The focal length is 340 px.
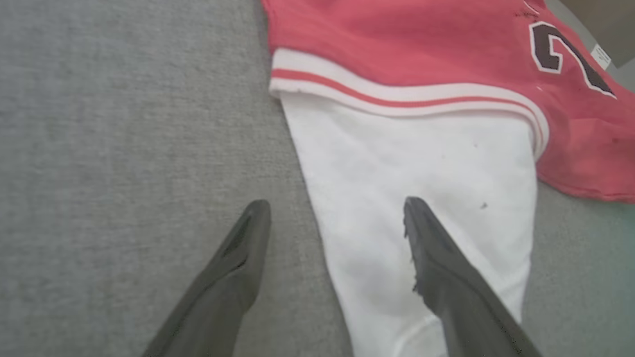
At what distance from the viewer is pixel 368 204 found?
120 mm

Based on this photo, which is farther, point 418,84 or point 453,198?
point 418,84

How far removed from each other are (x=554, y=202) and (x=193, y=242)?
0.669 ft

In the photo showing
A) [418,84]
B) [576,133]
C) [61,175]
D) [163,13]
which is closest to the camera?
[61,175]

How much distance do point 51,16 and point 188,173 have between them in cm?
6.3

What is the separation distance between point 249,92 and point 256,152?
0.024m

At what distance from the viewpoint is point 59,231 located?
83 mm

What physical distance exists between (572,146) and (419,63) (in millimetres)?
116

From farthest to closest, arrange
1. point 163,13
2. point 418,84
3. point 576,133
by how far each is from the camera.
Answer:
point 576,133
point 418,84
point 163,13

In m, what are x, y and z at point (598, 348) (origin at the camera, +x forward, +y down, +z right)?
(0.180, 0.098, 0.162)

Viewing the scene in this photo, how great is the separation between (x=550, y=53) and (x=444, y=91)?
0.137 m

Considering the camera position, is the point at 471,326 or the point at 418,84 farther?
the point at 418,84

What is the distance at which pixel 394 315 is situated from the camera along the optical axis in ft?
0.369

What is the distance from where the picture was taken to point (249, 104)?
12.1cm

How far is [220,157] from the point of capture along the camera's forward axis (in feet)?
0.358

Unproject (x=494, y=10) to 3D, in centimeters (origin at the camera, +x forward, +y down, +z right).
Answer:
(15.4, -8.0, 8.4)

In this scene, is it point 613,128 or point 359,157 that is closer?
point 359,157

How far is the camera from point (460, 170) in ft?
0.409

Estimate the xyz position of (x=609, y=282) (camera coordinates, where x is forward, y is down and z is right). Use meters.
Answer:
(0.206, 0.068, 0.191)

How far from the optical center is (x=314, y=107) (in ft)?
0.417

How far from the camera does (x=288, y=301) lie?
0.103 m

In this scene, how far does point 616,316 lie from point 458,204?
7.11 inches

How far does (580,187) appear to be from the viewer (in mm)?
207
